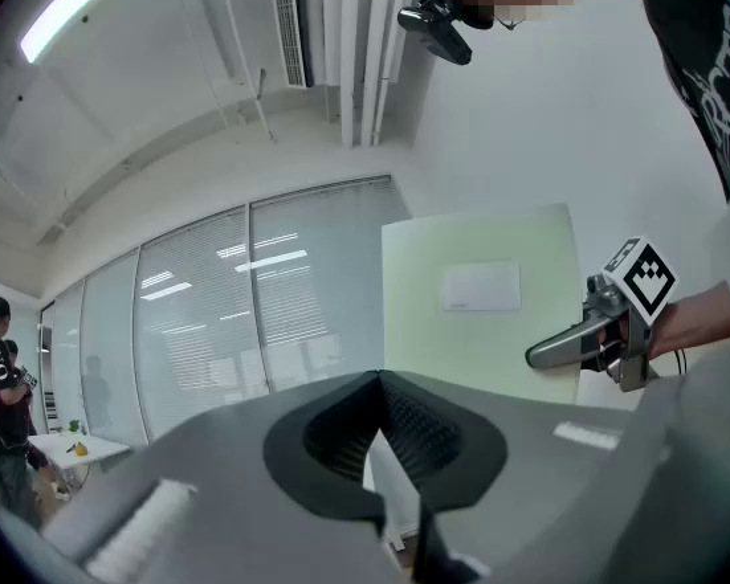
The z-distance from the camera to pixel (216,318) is 1105 millimetres.
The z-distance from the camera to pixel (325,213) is 1323 millimetres.
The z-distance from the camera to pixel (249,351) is 1059 millimetres.
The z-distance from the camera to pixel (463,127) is 940 millimetres.
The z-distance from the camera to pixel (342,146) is 1513 millimetres.
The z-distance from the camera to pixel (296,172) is 1410 millimetres.
